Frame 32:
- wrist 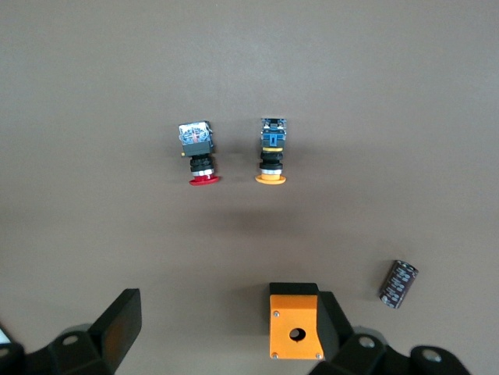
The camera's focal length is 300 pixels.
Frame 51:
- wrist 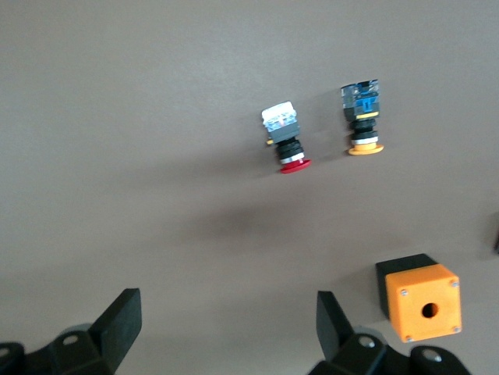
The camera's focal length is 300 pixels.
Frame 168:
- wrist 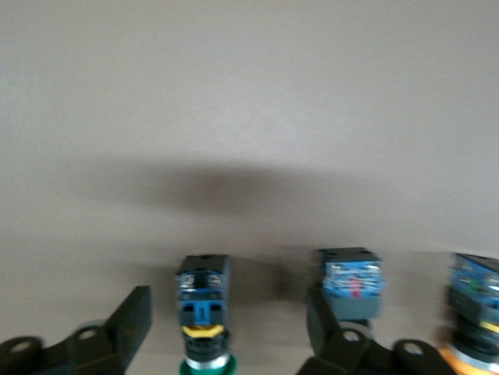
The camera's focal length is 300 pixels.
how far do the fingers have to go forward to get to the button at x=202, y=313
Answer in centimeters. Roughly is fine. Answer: 2
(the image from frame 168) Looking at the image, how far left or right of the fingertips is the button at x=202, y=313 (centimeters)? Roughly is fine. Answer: 2 to the left
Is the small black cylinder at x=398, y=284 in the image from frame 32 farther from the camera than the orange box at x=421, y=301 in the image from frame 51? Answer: Yep.
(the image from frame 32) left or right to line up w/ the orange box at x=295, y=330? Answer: right
